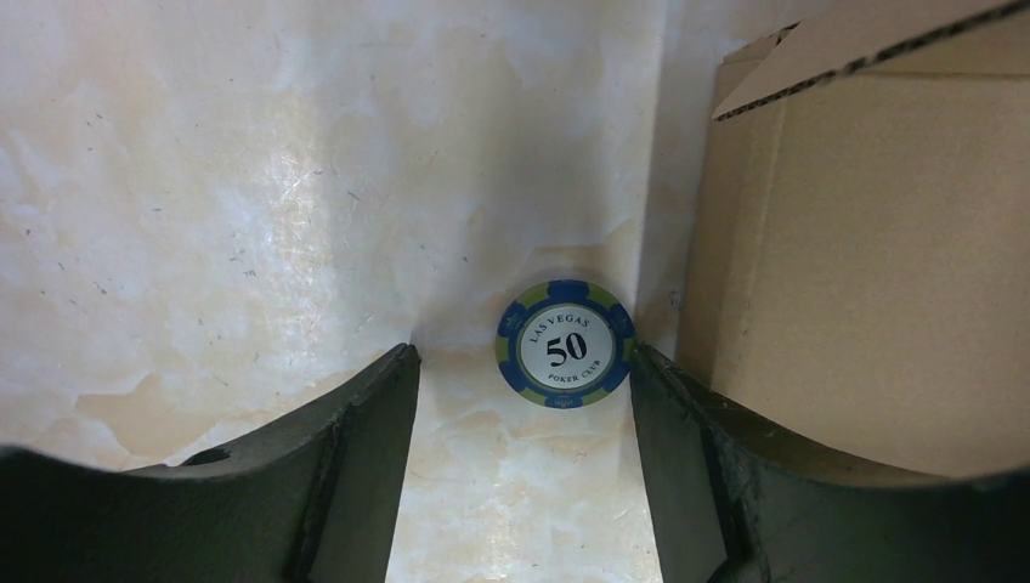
width of the poker chip	3.9 centimetres
straight-line distance the poker chip at (x=566, y=334) to the box at (x=856, y=322)	8.2 centimetres
